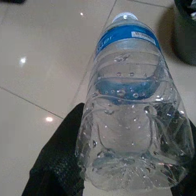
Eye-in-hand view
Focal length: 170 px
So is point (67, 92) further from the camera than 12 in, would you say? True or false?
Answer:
true
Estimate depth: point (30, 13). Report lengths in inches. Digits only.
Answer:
33.6
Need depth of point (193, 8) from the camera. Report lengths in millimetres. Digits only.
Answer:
490
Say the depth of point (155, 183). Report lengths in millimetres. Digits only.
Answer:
69
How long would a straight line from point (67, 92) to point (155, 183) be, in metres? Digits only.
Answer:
0.667
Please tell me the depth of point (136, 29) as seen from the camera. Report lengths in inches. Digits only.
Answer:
4.9
